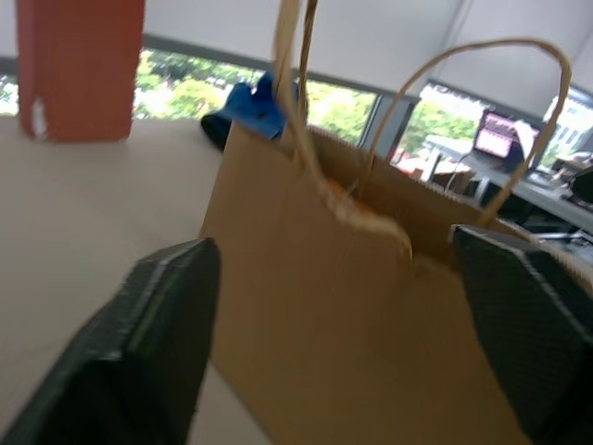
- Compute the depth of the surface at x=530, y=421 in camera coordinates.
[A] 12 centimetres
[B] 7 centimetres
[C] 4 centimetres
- [B] 7 centimetres
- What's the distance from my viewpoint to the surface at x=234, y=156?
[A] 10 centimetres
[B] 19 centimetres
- [B] 19 centimetres
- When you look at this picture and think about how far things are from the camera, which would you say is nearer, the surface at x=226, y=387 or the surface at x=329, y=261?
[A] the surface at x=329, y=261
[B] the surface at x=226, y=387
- [A] the surface at x=329, y=261
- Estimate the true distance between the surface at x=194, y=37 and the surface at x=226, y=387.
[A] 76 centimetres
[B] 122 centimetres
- [A] 76 centimetres
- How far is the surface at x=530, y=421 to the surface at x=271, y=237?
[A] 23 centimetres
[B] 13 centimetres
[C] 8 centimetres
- [B] 13 centimetres
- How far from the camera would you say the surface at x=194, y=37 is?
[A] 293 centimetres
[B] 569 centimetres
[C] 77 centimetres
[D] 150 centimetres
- [C] 77 centimetres
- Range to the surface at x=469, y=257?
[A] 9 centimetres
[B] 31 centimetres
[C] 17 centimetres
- [A] 9 centimetres
